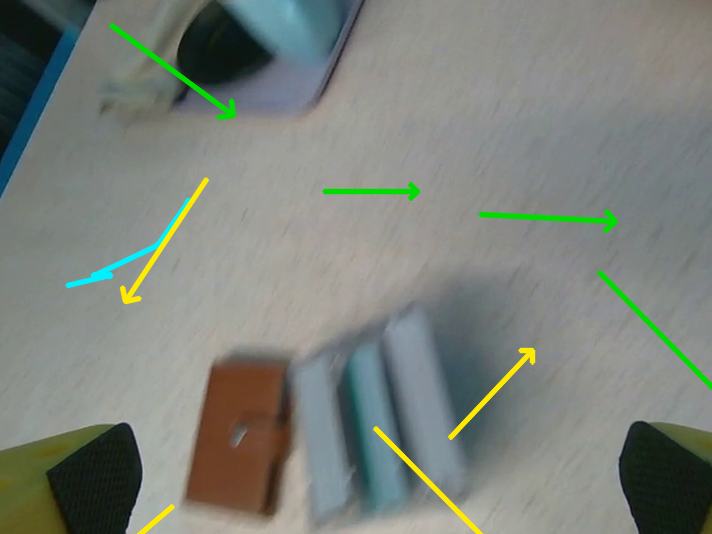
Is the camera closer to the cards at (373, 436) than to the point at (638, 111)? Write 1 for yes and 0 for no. 1
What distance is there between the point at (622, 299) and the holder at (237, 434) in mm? 271
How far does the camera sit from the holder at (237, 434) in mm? 358
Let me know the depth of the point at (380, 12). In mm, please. 468
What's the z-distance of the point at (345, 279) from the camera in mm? 384
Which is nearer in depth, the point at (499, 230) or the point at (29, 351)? point at (499, 230)
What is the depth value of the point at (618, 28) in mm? 347
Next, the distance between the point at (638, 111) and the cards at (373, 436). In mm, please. 269
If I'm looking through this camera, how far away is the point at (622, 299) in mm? 288
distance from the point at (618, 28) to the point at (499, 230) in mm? 172
